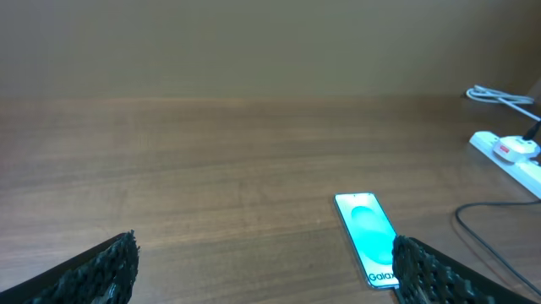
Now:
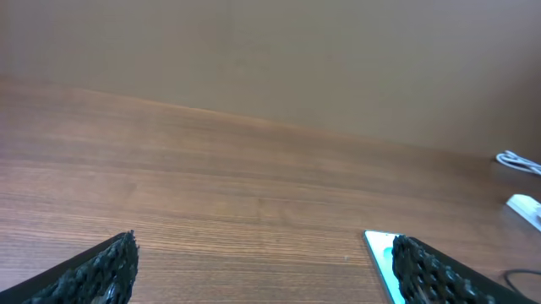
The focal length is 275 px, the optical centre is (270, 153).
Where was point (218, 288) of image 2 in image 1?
[212, 269]
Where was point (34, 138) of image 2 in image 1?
[24, 164]
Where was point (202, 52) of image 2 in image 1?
[162, 44]
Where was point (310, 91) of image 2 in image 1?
[277, 62]
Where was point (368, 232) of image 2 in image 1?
[337, 196]
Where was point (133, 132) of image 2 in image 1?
[114, 137]
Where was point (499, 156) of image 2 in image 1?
[468, 92]
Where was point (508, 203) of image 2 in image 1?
[470, 141]
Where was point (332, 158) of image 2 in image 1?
[305, 126]
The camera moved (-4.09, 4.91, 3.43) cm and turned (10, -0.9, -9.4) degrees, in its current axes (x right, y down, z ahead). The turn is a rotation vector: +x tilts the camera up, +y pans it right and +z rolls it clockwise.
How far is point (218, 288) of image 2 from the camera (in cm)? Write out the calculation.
Same point in image 1: (212, 269)
Lens distortion: small
Corrected for the turn = (212, 269) rotated by (-10, 0.9, 9.4) degrees = (187, 318)
Shift in x = 187 − 218 = -31 px
Pixels from centre = 187 − 270 = -83 px
Depth = (focal length × move right − pixels from centre × move ahead) ÷ shift = (275 × (-4.09) − (-83) × 3.43) ÷ (-31) = (-1124.75 − (-284.69)) ÷ (-31) = -840.06 ÷ (-31) = 27.1 cm
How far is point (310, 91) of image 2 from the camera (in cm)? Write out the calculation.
Same point in image 1: (277, 62)
Lens distortion: small
Corrected for the turn = (277, 62) rotated by (-10, 0.9, 9.4) degrees = (291, 115)
Shift in y = 115 − 91 = 24 px
Pixels from centre = 115 − 153 = -38 px
Depth = (focal length × move down − pixels from centre × move ahead) ÷ shift = (275 × 4.91 − (-38) × 3.43) ÷ 24 = (1350.25 − (-130.34)) ÷ 24 = 1480.59 ÷ 24 = 61.7 cm
